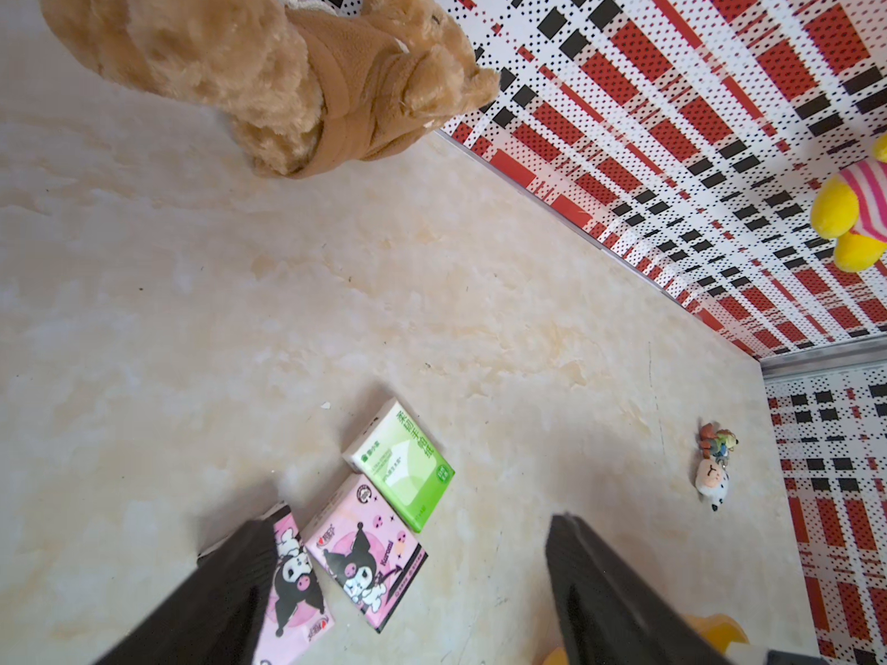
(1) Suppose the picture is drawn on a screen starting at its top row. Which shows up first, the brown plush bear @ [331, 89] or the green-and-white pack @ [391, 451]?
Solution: the brown plush bear
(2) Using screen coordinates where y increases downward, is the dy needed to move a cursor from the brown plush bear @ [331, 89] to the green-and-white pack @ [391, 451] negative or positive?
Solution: positive
